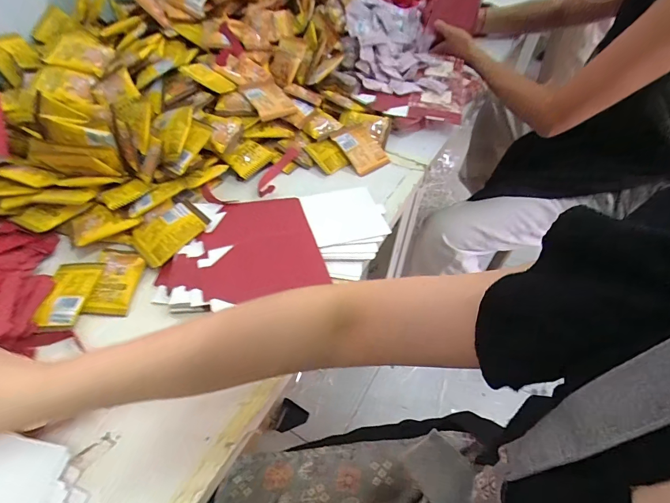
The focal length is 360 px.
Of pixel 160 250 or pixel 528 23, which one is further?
pixel 528 23

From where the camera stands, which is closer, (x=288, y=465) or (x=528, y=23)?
(x=288, y=465)

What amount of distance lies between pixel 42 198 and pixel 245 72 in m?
0.370

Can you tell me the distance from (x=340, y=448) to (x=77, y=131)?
0.550 meters

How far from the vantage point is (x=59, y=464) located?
12.18 inches

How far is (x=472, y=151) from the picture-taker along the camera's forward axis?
51.11 inches

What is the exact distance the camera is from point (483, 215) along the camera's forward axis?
838 millimetres

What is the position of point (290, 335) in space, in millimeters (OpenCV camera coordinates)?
(-36, 68, 294)

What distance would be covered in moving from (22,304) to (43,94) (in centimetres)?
34.8

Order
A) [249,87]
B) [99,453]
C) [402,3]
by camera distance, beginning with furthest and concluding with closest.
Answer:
[402,3] → [249,87] → [99,453]

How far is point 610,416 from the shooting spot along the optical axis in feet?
0.610

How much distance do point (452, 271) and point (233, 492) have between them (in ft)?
2.207

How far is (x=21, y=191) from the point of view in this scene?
0.496 meters

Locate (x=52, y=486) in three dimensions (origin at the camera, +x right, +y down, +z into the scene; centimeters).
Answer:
(-23.4, 19.4, 30.0)

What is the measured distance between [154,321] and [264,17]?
2.071 feet

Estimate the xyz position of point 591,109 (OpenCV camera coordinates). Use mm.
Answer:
(468, -258, 661)

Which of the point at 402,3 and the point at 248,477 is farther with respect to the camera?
the point at 402,3

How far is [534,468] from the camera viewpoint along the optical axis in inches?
9.38

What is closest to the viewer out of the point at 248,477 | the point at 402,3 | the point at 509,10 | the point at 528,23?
the point at 248,477

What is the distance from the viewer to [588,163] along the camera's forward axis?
78.5cm

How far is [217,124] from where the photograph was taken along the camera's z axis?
577 millimetres

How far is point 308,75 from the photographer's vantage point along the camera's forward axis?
28.36 inches
